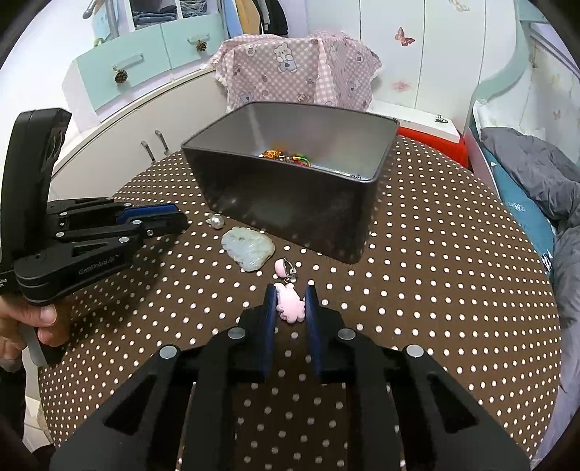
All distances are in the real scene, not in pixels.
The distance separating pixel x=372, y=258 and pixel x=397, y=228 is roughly 1.5 inches.
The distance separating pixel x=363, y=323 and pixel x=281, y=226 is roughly 3.3 inches.
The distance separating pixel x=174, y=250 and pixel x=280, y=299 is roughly 4.1 inches.
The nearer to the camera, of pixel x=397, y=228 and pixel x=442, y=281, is pixel x=442, y=281.
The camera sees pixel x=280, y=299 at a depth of 5.2 inches.
